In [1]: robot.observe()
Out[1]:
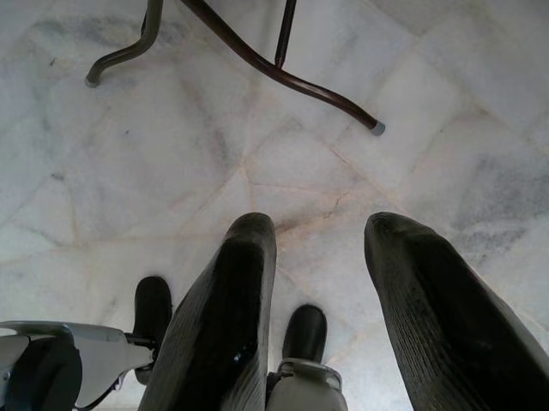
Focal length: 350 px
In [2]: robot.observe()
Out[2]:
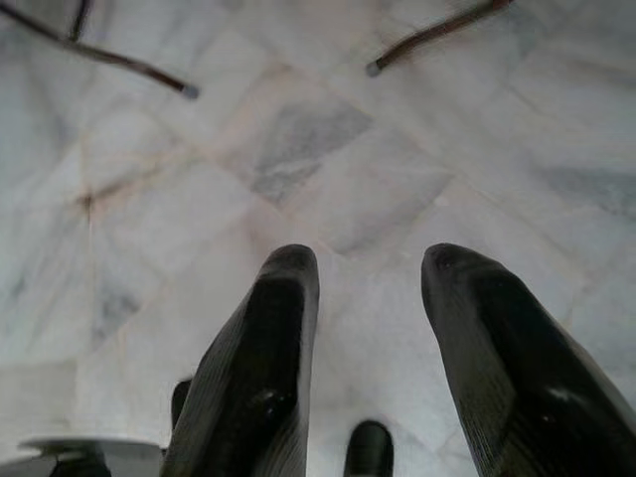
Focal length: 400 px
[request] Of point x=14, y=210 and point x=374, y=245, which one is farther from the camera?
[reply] point x=14, y=210
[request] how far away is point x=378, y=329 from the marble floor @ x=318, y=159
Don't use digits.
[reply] thirteen inches
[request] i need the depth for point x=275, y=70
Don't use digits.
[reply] thirty-three inches
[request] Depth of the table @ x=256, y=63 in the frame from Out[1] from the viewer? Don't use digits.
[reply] twenty-two inches
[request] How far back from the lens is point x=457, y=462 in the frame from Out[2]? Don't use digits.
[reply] twenty-three inches
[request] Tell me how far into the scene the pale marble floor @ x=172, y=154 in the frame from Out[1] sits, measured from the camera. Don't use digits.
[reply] twenty-nine inches
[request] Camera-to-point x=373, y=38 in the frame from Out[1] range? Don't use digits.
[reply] twenty-eight inches
